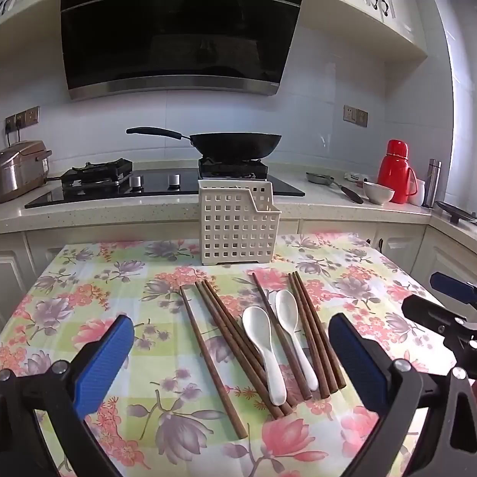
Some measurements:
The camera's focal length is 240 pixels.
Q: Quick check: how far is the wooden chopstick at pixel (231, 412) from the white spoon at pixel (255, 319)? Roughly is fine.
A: around 133 mm
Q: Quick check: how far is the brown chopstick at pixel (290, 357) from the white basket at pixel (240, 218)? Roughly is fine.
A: around 248 mm
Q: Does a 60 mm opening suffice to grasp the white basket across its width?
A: nope
